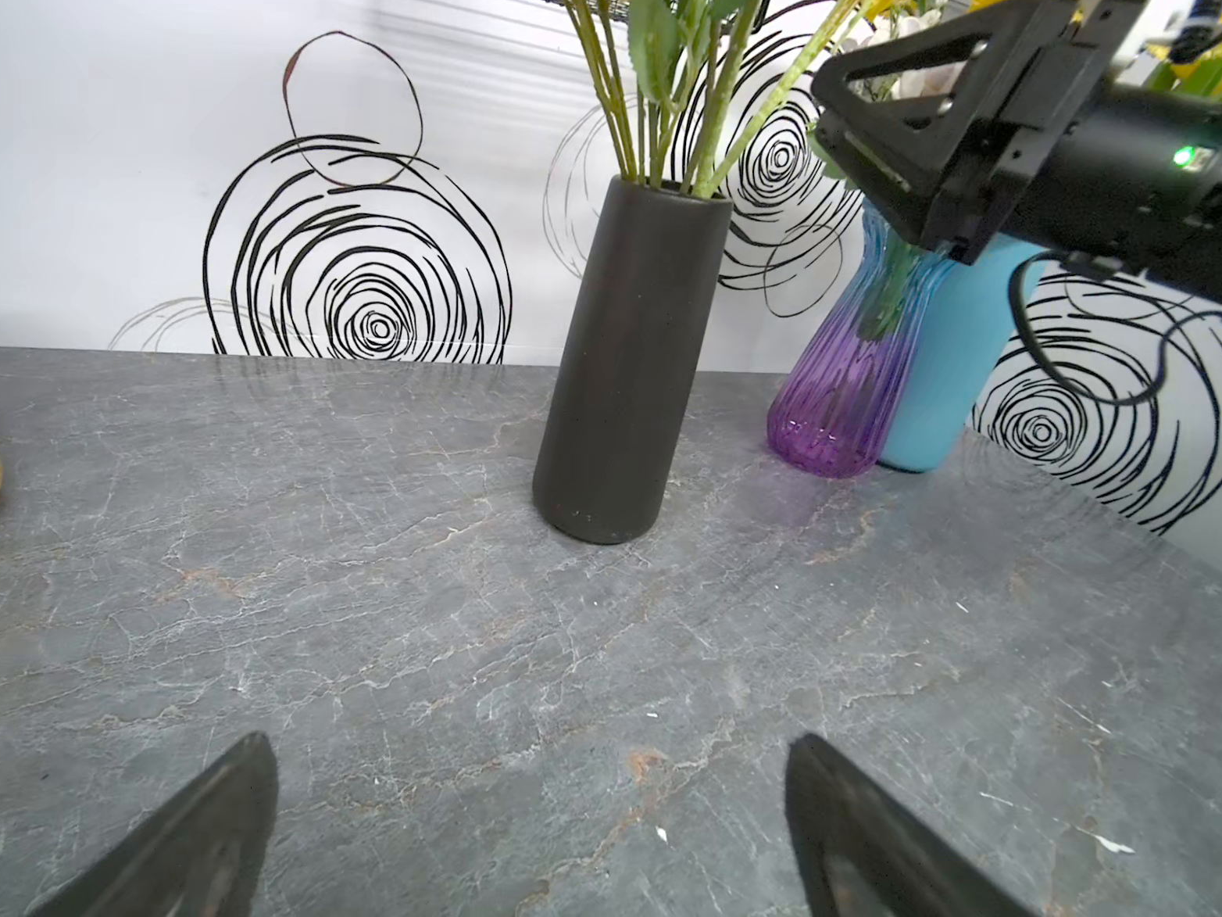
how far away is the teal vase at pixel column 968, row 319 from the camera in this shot 0.46m
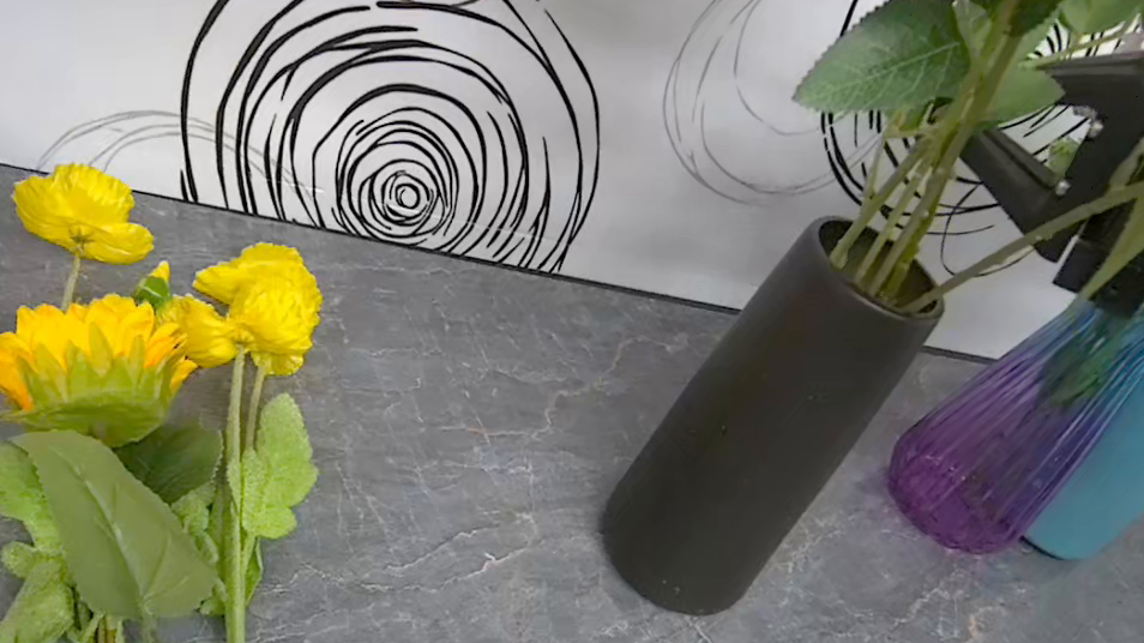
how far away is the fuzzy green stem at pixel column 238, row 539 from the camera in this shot 0.38m
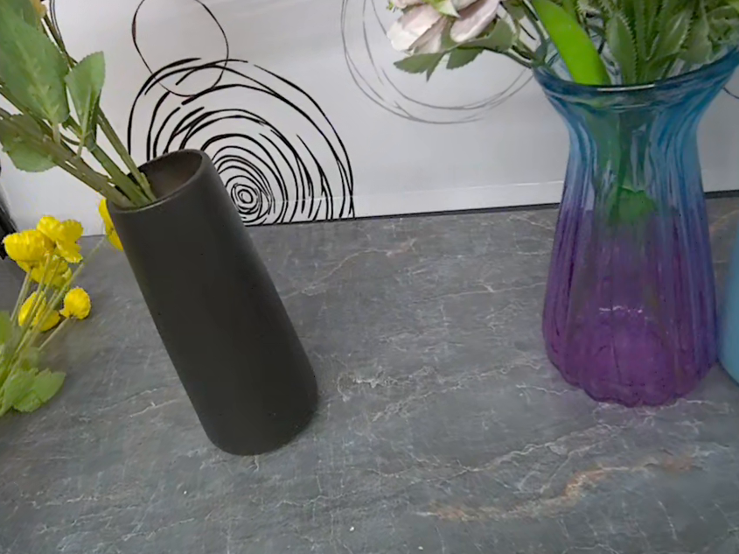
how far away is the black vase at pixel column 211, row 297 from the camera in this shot 0.38m
